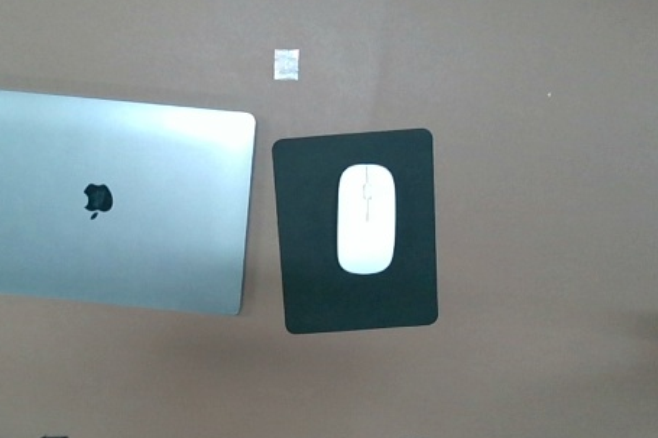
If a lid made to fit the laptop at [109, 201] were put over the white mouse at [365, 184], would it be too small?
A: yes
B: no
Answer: B
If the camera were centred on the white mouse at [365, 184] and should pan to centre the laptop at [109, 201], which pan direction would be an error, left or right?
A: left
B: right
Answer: B
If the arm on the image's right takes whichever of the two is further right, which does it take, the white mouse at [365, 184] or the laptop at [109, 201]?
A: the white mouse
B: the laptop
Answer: A
